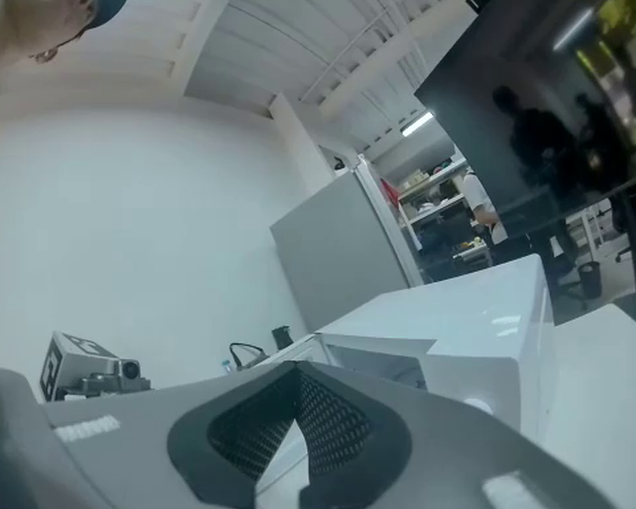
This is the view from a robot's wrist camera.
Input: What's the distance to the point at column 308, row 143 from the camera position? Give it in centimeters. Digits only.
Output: 154
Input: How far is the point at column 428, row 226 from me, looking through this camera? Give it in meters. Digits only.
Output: 3.35
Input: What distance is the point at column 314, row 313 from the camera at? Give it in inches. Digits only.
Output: 36
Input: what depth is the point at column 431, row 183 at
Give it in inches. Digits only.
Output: 115
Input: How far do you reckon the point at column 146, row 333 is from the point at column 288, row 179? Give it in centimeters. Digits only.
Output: 133
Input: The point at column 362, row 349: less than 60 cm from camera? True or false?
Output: True
